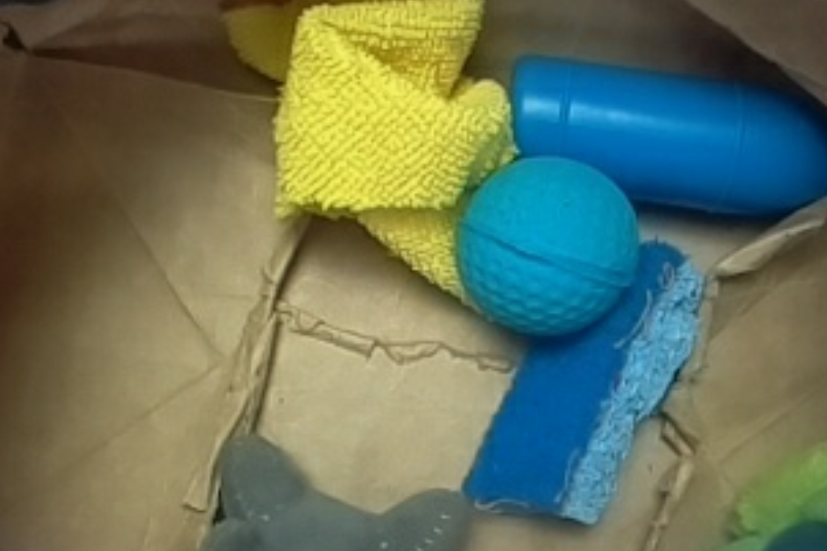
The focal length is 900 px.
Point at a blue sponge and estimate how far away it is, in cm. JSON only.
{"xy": [588, 410], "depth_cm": 20.2}
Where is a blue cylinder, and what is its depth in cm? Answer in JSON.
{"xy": [694, 140], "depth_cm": 21.2}
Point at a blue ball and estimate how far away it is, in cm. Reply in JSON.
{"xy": [544, 244], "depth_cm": 18.6}
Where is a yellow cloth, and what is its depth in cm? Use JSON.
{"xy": [380, 107], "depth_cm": 18.5}
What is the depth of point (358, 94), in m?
0.185
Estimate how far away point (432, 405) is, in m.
0.231
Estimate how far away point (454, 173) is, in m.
0.194
